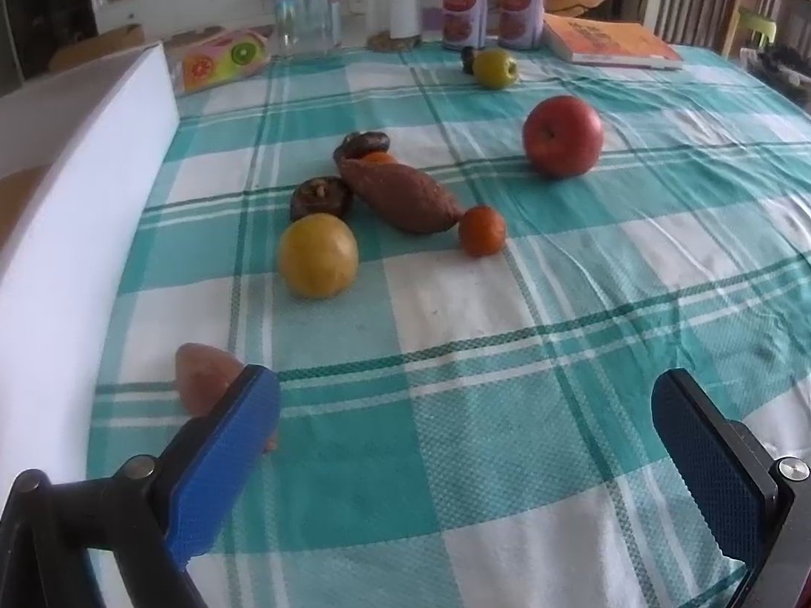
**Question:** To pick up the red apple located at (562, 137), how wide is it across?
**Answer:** Somewhere near 6.5 cm.

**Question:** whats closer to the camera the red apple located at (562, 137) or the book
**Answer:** The red apple, by the look of it.

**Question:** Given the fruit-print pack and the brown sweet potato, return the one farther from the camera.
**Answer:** The fruit-print pack is further away.

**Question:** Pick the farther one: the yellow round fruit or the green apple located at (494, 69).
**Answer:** The green apple is further away.

